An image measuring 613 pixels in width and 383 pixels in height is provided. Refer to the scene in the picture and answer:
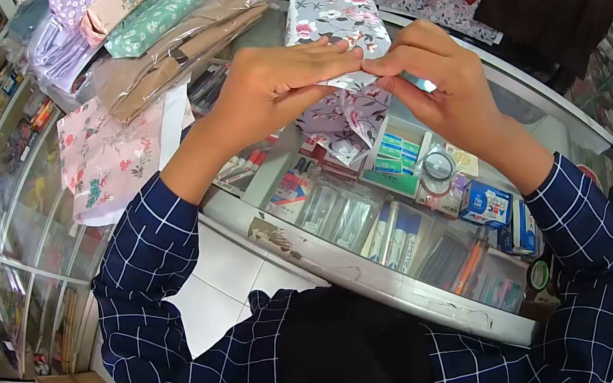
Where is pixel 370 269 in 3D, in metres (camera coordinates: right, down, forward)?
(0.053, 0.066, 0.220)

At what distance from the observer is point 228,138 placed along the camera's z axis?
208 mm

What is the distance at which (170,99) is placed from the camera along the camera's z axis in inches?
11.98

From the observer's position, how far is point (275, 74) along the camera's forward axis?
0.169m

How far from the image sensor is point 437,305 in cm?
20.1

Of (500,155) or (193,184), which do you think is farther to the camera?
(193,184)

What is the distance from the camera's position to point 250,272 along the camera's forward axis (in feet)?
4.046

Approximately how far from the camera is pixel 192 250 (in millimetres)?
249

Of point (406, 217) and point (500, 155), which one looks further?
point (406, 217)

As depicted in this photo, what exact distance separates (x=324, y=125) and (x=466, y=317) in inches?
9.07

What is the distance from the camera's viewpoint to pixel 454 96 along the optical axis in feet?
0.486

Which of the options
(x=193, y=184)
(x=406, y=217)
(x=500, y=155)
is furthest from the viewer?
(x=406, y=217)

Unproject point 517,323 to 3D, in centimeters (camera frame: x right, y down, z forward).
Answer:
(19.6, 13.1, 18.0)

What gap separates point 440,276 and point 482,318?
0.711 ft

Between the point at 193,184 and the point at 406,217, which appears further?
the point at 406,217

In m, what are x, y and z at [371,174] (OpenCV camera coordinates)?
(0.112, -0.030, 0.463)

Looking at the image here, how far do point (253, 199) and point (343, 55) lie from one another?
6.04 inches

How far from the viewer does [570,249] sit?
0.491 ft

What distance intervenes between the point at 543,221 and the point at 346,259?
0.181 metres

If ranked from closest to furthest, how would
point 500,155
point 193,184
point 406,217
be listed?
1. point 500,155
2. point 193,184
3. point 406,217

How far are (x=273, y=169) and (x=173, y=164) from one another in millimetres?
100

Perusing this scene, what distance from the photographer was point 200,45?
305mm

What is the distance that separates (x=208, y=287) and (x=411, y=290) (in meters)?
1.425
